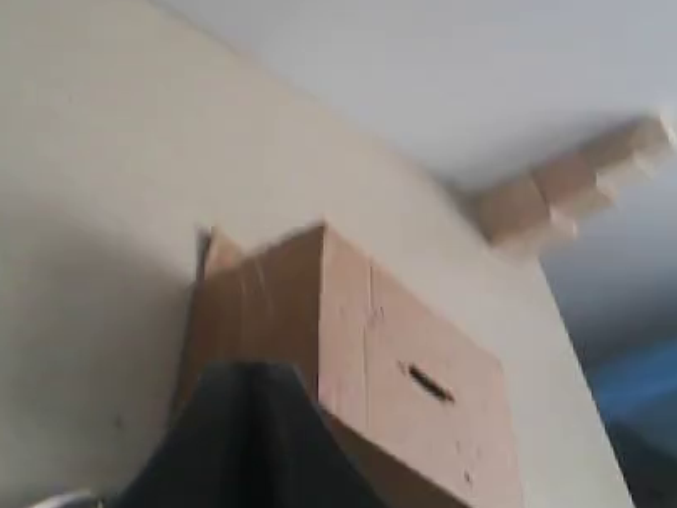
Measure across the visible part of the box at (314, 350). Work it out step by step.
Actual size: about 22.4 cm
Endpoints: (198, 286), (515, 461)
Size in the image = sqrt((515 - 198)^2 + (461 - 286)^2) = 362 px
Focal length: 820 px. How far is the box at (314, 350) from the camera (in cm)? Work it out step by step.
Distance from the camera = focal length * actual size / size in the image = 820 * 22.4 / 362 = 50.7 cm
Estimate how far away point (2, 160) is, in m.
0.465
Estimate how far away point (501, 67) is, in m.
0.810
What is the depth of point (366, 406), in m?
0.423
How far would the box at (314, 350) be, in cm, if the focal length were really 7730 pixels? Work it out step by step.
Distance from the camera = focal length * actual size / size in the image = 7730 * 22.4 / 362 = 478.3 cm
